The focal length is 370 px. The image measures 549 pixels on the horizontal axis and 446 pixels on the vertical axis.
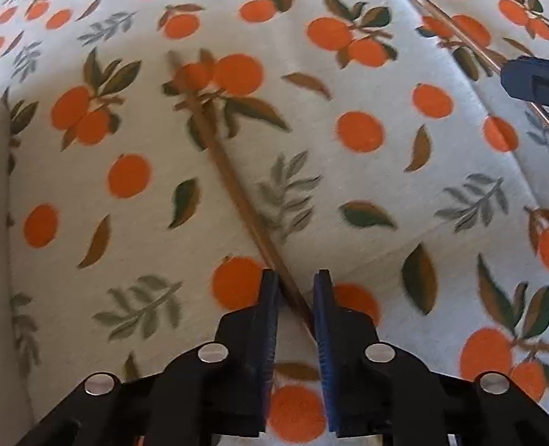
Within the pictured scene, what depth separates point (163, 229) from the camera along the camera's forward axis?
14.3cm

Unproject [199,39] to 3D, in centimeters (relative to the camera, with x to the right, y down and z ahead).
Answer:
(-4.1, -9.6, 17.7)

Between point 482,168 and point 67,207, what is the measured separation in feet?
0.611

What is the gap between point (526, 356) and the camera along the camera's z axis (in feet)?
0.387

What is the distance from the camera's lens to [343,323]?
96mm

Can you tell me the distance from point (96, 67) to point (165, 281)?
0.419 ft

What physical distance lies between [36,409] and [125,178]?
111mm

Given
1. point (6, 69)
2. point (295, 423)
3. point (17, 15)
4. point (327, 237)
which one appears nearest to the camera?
point (295, 423)

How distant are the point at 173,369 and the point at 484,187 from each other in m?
0.140

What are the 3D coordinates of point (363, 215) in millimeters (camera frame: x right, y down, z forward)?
(35, -3, 142)

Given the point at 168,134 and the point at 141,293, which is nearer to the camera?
the point at 141,293

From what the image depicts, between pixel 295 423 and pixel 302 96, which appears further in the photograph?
pixel 302 96

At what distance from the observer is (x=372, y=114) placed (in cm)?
15.7

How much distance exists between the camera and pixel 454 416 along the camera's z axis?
65 millimetres

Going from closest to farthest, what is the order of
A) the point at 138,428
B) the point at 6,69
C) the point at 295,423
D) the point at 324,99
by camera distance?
1. the point at 138,428
2. the point at 295,423
3. the point at 324,99
4. the point at 6,69

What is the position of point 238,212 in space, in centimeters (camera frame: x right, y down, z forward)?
(-1.4, -0.4, 14.5)

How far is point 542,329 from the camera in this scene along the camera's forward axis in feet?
0.396

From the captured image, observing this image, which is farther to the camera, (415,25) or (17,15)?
(17,15)

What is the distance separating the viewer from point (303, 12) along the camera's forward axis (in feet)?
0.594

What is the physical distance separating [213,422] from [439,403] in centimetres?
4.7

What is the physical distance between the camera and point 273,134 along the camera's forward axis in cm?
15.5

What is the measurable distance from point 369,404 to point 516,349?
3.57 inches

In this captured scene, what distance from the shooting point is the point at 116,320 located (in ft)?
0.433
